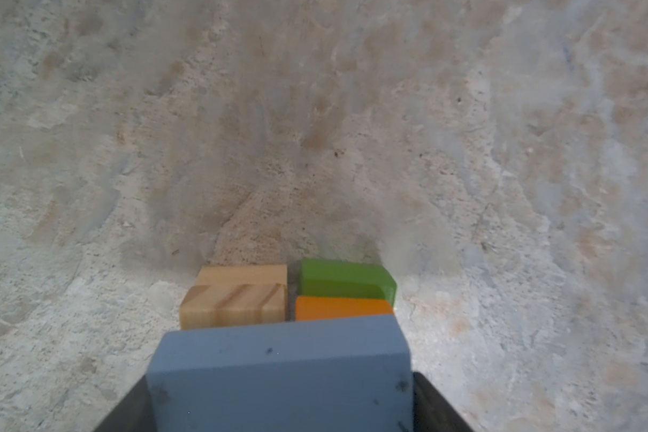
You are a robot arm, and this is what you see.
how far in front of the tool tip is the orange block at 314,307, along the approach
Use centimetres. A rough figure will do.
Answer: 2
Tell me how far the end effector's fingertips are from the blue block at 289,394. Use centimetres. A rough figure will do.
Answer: 1
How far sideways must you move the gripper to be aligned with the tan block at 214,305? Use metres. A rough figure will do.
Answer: left 0.02
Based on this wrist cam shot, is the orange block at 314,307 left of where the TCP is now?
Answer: no
